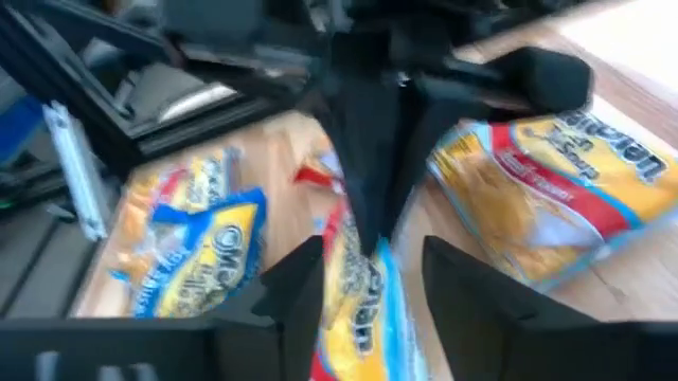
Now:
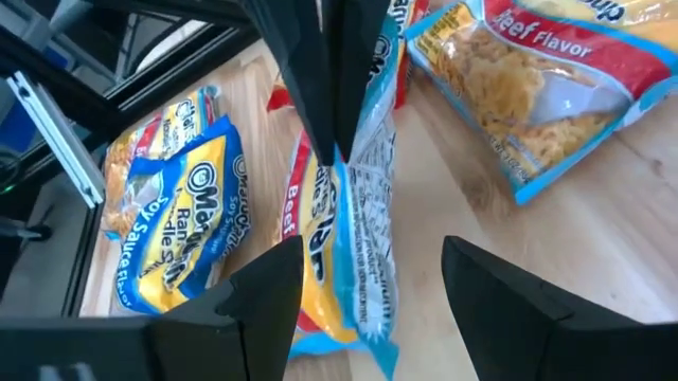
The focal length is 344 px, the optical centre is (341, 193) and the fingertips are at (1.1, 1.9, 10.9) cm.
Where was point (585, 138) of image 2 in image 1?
[565, 265]
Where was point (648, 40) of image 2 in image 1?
[617, 200]
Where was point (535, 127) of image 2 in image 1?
[527, 249]
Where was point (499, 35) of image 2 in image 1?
[503, 168]
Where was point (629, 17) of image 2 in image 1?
[603, 180]
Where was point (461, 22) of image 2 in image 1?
[472, 150]
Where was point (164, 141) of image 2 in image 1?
[188, 193]
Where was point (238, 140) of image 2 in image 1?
[266, 210]
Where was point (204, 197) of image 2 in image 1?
[229, 257]
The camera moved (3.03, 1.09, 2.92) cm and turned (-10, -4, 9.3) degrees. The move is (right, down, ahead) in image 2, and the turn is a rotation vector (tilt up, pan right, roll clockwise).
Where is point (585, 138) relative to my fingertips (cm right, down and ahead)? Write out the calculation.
In image 1: (565, 265)
Lens distortion: small, but the point shifts too little to triangulate reliably
Depth by eye ≈ 14.9 cm
Right of the camera = (x − centre x) × depth / focal length = (585 − 341) × 14.9 / 344 = 10.6 cm
Down from the camera = (y − centre y) × depth / focal length = (138 − 193) × 14.9 / 344 = -2.4 cm
Offset = (right, down, depth) − fingertips = (10.6, -2.4, 14.9) − (1.1, 1.9, 10.9) = (9.5, -4.3, 4.0) cm
Between the fingers? no
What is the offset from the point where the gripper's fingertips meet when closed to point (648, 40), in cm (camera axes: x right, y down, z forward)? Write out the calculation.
In image 1: (617, 200)
Lens distortion: small
Corrected for the turn = (617, 200) rotated by (10, 4, -9.3) degrees = (658, 87)
Disparity in y = 87 − 40 = 47 px
Pixels from centre = 87 − 193 = -106 px
Depth = (focal length × move down − pixels from centre × move ahead) / disparity = (344 × 1.09 − (-106) × 2.92) / 47 = (374.96 − (-309.52)) / 47 = 684.48 / 47 = 14.6 cm
Right of the camera ≈ 13.3 cm
Down from the camera ≈ -6.6 cm
Offset = (right, down, depth) − fingertips = (13.3, -6.6, 14.6) − (1.1, 1.9, 10.9) = (12.2, -8.5, 3.7) cm
Between the fingers? no
